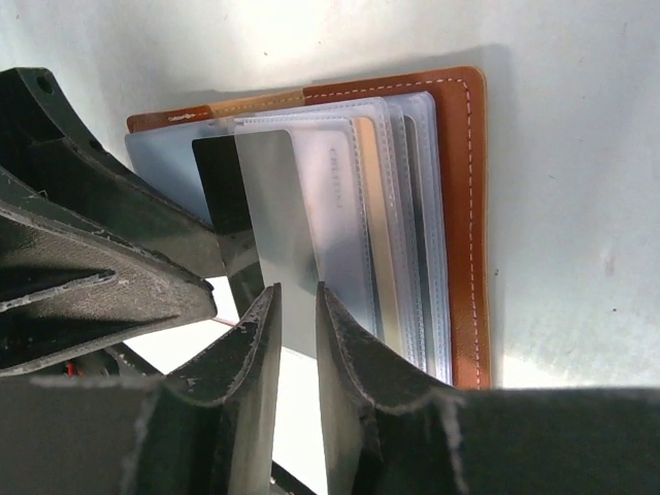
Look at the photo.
Of the dark grey card at (273, 217) and the spot at (419, 241), the shallower in depth is the spot at (419, 241).
The straight-line distance between the dark grey card at (273, 217) and the spot at (174, 288) is 0.041 m.
The Euclidean distance from the spot at (63, 224) to the spot at (271, 104) measures 0.077 m.
The distance from the camera to the spot at (557, 350) is 0.125 m.
In the depth comparison of the spot at (349, 441) and the spot at (271, 104), the closer one is the spot at (349, 441).
